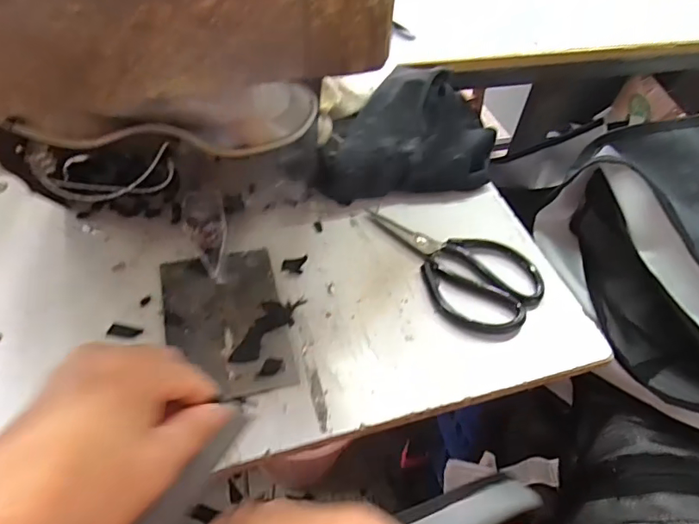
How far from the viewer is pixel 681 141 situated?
1.810ft

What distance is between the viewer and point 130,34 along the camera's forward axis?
21.7cm

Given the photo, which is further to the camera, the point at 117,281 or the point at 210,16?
the point at 117,281

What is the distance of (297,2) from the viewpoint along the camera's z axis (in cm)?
22.5

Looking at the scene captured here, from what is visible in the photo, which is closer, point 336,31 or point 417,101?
point 336,31

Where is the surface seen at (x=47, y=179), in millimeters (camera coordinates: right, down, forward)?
(-262, -72, 457)

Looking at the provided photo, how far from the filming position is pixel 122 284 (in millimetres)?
438

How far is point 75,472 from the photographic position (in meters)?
0.20

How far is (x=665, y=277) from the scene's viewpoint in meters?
0.44

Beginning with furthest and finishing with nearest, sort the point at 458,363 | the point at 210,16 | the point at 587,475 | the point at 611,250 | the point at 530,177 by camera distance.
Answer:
the point at 530,177, the point at 611,250, the point at 587,475, the point at 458,363, the point at 210,16

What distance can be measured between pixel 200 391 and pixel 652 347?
44.8 cm

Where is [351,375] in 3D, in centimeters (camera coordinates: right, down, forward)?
(0.2, 8.7, 39.5)

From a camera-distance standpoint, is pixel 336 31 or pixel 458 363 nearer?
pixel 336 31

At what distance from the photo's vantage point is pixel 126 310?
1.382 ft

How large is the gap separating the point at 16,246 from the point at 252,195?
0.21 metres

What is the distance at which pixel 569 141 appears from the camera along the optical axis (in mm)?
678

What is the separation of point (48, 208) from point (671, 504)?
1.977 feet

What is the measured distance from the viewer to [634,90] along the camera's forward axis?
1.31m

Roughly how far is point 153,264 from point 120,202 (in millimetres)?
88

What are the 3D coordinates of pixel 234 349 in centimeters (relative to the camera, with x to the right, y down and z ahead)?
(-8.9, 6.7, 39.9)

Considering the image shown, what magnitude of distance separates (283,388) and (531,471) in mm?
314

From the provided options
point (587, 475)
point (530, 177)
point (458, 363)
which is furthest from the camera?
point (530, 177)

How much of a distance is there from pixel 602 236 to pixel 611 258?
0.087ft
